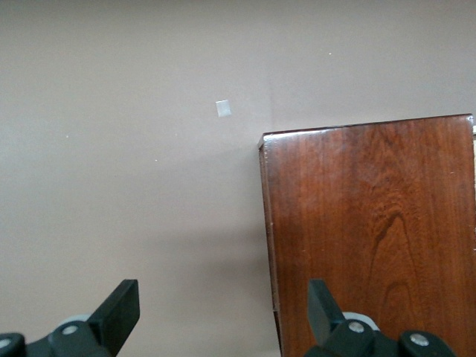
the box near (371, 223) L/R: right
fingertip plane to the box near (371, 223): 192 mm
